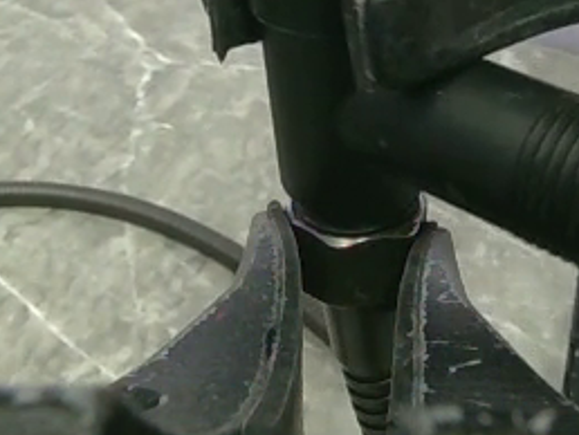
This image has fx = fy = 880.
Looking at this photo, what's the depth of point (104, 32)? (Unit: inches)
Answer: About 27.0in.
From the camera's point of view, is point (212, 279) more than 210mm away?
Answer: Yes.
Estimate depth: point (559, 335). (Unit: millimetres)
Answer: About 461mm.
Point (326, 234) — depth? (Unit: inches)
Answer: About 5.2in.
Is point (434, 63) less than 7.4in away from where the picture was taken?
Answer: Yes.
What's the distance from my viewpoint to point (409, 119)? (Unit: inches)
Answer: About 4.2in.
